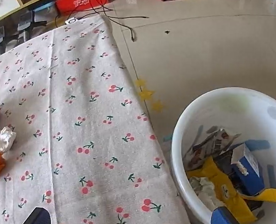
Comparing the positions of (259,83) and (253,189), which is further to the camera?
(259,83)

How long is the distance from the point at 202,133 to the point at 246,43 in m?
0.669

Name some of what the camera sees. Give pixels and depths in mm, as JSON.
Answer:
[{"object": "tiled floor", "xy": [250, 48], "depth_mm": 754}]

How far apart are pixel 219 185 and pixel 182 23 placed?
793 millimetres

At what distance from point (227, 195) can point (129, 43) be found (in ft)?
2.319

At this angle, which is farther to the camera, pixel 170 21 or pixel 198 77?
pixel 170 21

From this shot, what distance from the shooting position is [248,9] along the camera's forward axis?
0.947 meters

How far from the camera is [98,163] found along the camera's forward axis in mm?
210

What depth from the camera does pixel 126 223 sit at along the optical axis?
174 mm

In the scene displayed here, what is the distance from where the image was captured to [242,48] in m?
0.757

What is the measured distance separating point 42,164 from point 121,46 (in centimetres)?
69.5

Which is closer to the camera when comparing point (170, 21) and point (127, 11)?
point (170, 21)

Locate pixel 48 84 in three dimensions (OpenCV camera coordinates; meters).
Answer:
(-0.129, -0.043, 0.287)

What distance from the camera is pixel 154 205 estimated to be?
181 millimetres

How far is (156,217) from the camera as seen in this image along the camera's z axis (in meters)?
0.174

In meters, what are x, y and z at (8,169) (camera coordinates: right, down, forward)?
(-0.162, 0.065, 0.220)

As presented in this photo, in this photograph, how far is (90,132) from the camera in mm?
233

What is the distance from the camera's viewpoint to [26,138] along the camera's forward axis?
24.1cm
